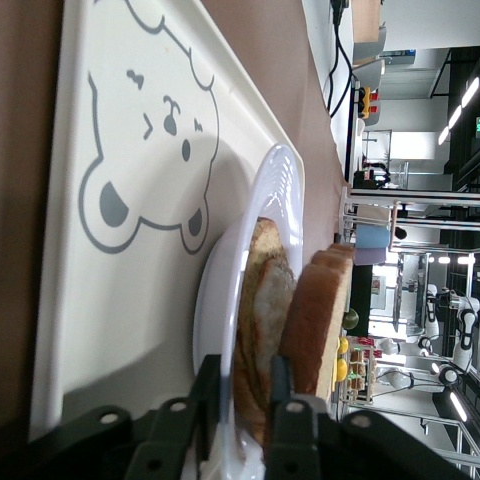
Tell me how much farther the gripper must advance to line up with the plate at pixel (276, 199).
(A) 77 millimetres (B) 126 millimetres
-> (A)
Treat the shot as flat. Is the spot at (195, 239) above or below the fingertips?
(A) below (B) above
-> (B)
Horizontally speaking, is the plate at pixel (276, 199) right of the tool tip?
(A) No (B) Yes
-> (B)
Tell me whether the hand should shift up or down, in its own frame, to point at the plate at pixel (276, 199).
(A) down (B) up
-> (B)
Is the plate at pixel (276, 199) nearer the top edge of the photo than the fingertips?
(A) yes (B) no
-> (A)
